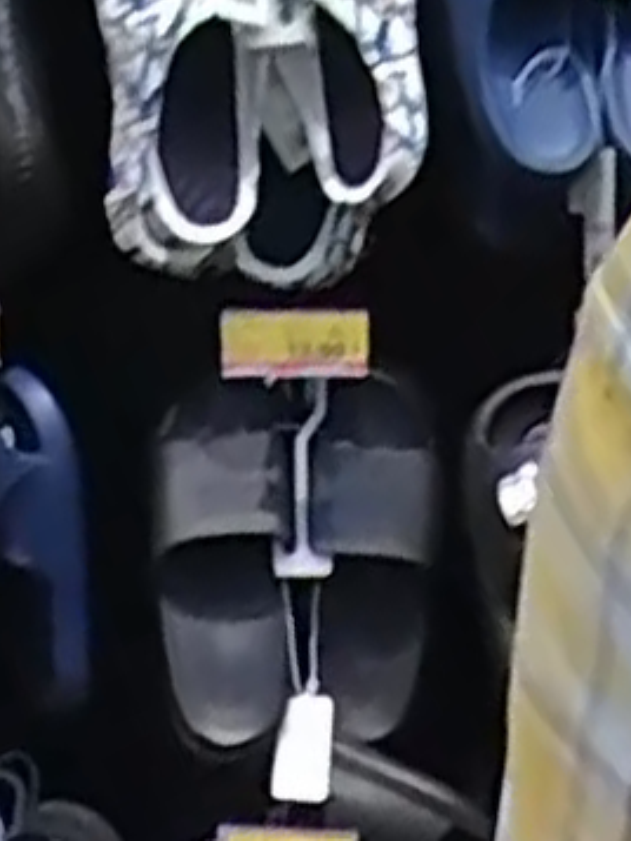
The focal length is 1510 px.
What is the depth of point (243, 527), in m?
1.084
